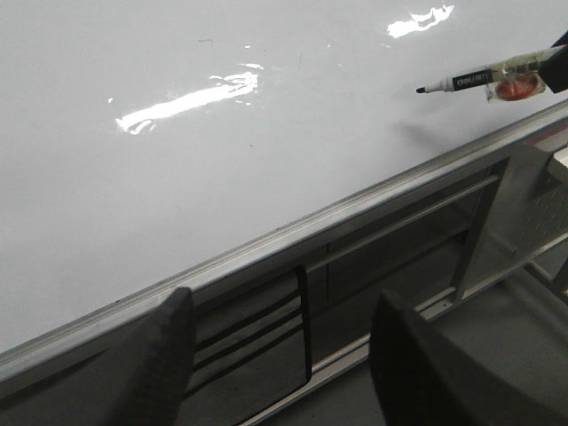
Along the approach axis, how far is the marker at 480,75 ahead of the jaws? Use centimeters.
23.6 cm ahead.
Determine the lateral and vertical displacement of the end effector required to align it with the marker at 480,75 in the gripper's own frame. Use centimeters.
It's 14.8 cm to the right and 4.0 cm up.
